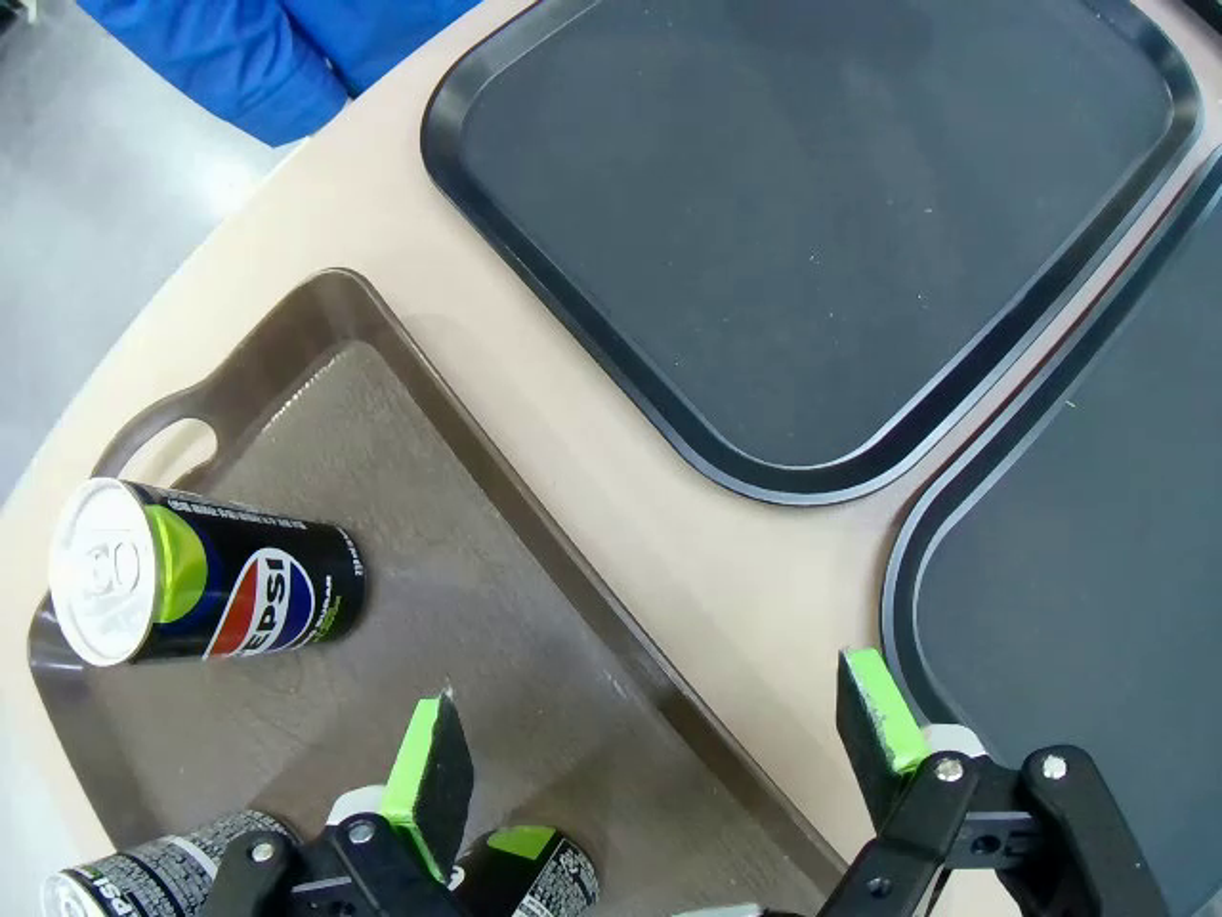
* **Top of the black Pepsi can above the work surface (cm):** 12.0
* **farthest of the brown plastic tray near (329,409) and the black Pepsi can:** brown plastic tray
